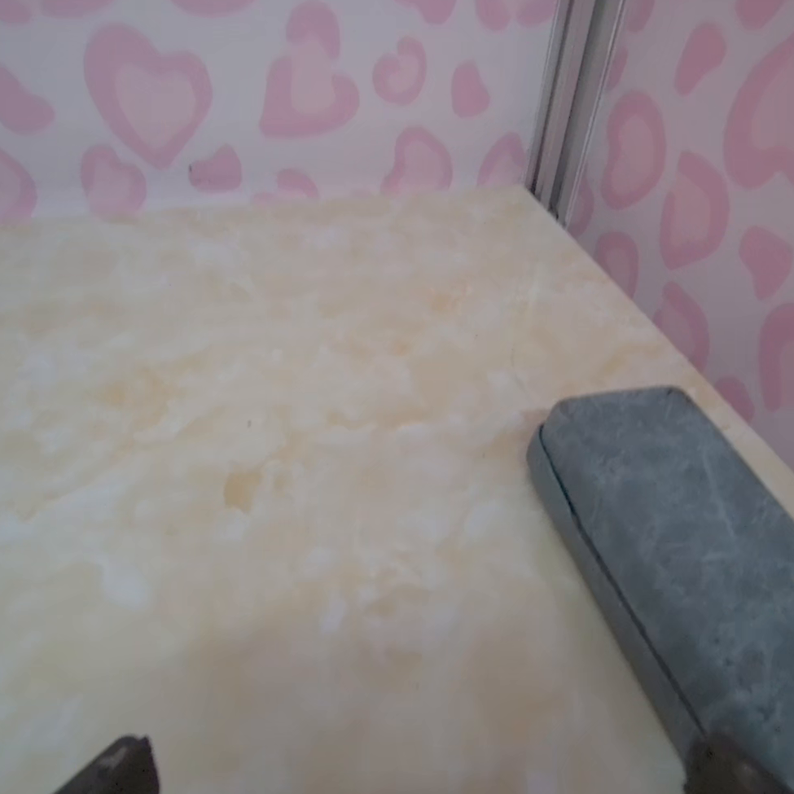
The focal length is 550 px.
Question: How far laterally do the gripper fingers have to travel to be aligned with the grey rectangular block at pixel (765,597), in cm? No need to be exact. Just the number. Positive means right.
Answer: 11

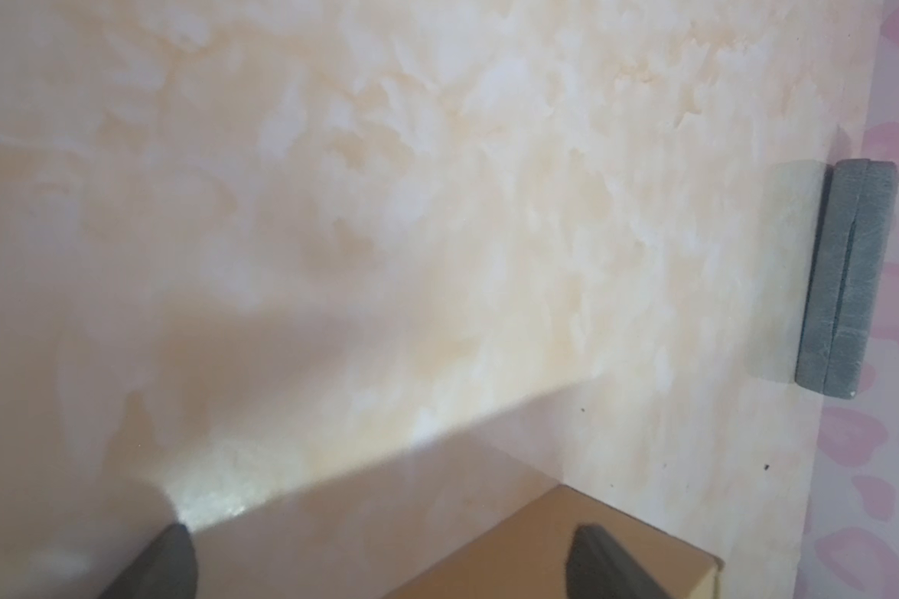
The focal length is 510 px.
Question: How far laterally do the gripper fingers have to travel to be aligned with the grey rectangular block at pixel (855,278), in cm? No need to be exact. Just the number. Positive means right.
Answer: 34

